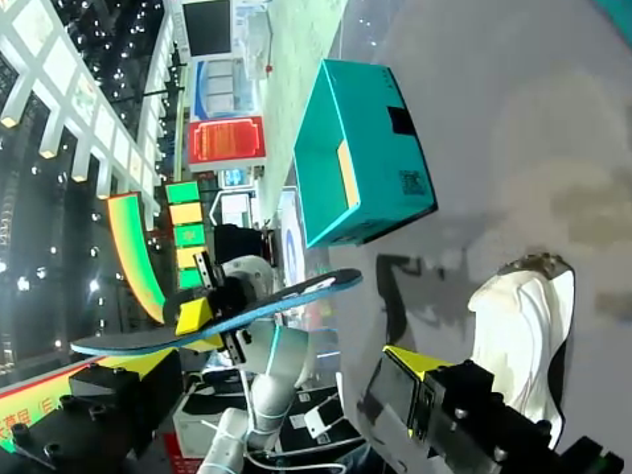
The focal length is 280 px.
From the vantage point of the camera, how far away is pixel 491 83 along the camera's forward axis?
0.877ft

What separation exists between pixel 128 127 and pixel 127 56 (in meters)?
2.373

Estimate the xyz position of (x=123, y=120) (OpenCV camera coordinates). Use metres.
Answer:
(-5.359, -3.477, 6.150)

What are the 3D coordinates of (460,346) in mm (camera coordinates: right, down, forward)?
(232, 166, 374)

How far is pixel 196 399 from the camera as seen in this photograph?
4771 millimetres

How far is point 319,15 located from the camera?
8.579 feet

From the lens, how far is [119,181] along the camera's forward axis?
6.351 metres

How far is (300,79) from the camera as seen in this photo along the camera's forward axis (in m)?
3.771

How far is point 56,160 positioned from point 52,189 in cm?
68.3

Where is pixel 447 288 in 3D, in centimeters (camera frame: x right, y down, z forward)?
(21.5, 8.0, 41.5)

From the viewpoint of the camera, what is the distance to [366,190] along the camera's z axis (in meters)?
0.399

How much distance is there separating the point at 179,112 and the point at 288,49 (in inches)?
198.86

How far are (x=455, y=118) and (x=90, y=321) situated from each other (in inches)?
293.73

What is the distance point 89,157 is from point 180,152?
293.2cm

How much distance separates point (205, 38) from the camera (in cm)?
539.8

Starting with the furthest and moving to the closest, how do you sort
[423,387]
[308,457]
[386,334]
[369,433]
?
1. [308,457]
2. [369,433]
3. [386,334]
4. [423,387]

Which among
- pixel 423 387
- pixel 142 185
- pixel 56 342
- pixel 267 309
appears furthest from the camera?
pixel 142 185

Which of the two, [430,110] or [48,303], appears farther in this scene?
[48,303]

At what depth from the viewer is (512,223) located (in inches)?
11.07

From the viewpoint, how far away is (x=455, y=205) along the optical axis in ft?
1.266

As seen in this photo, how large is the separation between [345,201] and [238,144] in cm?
695.5

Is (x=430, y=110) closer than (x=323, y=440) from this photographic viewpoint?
Yes

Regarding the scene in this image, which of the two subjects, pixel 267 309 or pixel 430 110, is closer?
pixel 267 309
